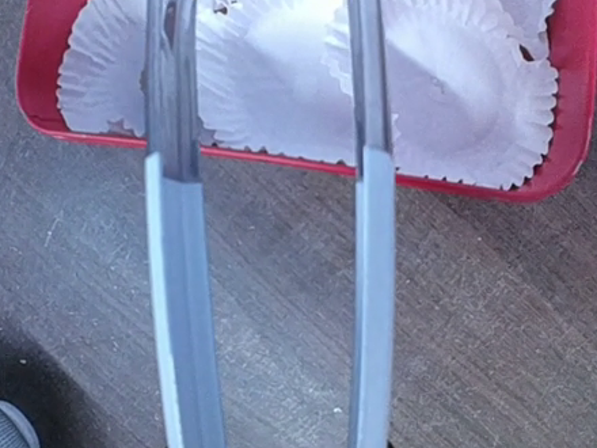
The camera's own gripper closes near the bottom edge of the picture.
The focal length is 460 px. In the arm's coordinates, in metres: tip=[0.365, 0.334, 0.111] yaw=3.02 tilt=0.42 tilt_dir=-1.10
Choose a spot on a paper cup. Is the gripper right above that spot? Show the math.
Paper cup: pixel (472, 106)
Spot straight below the gripper: (334, 316)
Offset right in the image: about 0.051 m
Offset up in the image: about 0.081 m
Image right, in the arm's axes = (cos(yaw), sin(yaw)) = (cos(3.02), sin(3.02)) = (-0.993, 0.121)
Image up, in the arm's axes = (-sin(yaw), cos(yaw)) = (-0.121, -0.993)
Move = offset right * image right + offset up * image up = 0.051 * (-0.993, 0.121) + 0.081 * (-0.121, -0.993) = (-0.060, -0.074) m
Goal = tip + move = (0.365, 0.334) + (-0.060, -0.074) = (0.305, 0.260) m
Distance to move = sqrt((-0.060)^2 + (-0.074)^2) = 0.095 m
Lined up (within 0.02 m)? 0.095 >= 0.02, so no
